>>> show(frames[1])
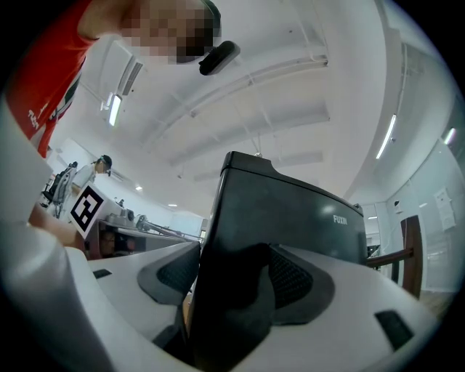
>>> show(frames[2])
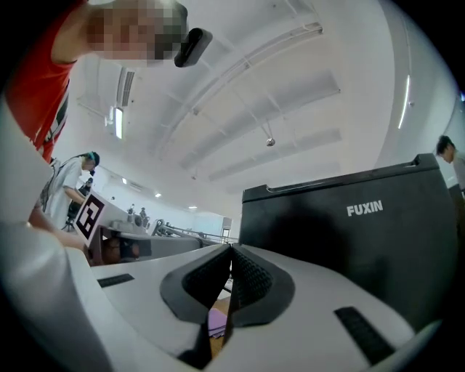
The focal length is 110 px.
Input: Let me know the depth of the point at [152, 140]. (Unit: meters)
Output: 3.19
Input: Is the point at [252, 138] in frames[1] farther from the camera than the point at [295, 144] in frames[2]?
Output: no
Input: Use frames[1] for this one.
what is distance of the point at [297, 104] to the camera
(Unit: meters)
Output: 1.80
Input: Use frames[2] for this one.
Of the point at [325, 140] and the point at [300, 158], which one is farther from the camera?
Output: point at [300, 158]
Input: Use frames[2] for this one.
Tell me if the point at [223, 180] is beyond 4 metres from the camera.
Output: yes
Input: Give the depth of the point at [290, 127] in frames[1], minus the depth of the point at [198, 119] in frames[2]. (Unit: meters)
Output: -0.40
